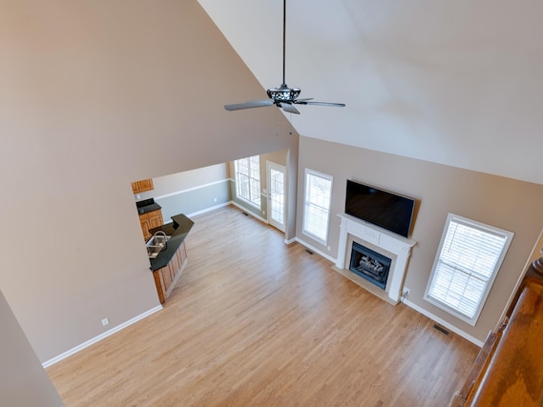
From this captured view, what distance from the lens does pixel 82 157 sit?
151 inches

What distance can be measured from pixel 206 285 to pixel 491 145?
5.71m

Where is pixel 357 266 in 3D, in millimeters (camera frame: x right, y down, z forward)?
(2020, 1475, 6266)

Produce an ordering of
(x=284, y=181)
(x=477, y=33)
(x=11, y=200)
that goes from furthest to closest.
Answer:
(x=284, y=181), (x=11, y=200), (x=477, y=33)

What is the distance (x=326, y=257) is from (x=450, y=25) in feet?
18.0

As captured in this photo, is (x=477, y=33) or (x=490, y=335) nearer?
(x=490, y=335)

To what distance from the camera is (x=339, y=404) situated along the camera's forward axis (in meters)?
3.86

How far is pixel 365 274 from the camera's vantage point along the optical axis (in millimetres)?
6086

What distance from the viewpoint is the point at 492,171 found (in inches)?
149

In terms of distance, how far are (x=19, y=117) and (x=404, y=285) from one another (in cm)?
667

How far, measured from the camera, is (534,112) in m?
2.70

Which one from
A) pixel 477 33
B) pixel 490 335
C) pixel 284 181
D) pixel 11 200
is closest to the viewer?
pixel 490 335

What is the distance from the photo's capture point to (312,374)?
4272mm

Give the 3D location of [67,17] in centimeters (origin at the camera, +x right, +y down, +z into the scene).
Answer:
(-243, -222, 329)

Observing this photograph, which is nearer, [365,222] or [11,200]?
[11,200]

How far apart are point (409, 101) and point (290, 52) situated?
179cm

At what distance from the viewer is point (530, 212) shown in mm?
3624

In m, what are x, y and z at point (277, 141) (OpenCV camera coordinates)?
(0.14, -1.40, 6.10)

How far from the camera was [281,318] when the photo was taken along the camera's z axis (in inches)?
207

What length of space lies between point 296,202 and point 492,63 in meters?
5.21

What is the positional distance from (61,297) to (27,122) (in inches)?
103

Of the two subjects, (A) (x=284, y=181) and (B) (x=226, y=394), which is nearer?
(B) (x=226, y=394)

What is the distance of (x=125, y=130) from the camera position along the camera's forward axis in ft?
13.2
